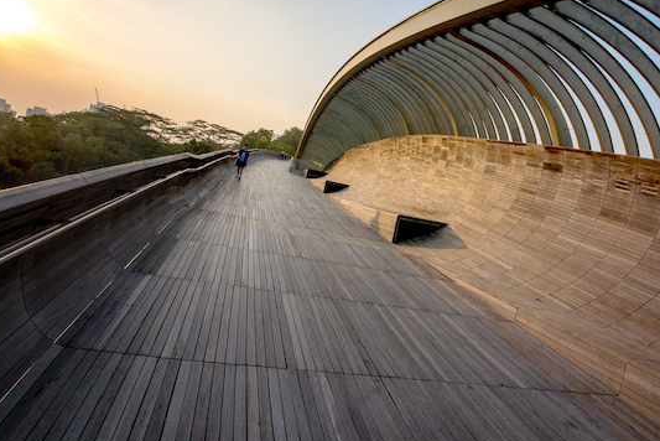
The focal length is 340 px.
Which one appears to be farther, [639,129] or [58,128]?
[58,128]

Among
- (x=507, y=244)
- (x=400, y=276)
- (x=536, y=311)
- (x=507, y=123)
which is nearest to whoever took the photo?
(x=536, y=311)

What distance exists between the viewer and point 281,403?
298cm

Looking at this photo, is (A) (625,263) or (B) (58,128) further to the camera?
(B) (58,128)

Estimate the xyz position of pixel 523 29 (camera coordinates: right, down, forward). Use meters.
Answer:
(4.87, -4.80, 7.51)

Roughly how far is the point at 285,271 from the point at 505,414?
384cm

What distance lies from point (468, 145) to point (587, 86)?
5.01 meters

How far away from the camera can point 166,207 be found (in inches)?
284

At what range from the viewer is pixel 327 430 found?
2777mm

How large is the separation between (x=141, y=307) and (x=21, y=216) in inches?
65.5

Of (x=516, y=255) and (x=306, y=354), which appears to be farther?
(x=516, y=255)

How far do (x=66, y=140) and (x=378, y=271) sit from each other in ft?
191

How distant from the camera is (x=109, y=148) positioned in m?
62.0

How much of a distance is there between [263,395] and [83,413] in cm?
115

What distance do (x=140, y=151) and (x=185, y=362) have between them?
78349mm

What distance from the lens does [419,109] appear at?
18.9m

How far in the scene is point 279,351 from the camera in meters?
3.70

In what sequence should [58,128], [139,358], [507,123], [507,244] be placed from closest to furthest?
1. [139,358]
2. [507,244]
3. [507,123]
4. [58,128]

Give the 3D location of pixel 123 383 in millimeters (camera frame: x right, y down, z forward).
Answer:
(-1482, 1191, 2973)

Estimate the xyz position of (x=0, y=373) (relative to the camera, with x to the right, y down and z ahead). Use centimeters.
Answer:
(-207, 96, 270)

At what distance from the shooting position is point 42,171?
4714 cm

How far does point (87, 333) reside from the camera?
11.4ft

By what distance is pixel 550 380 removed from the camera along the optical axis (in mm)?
3900
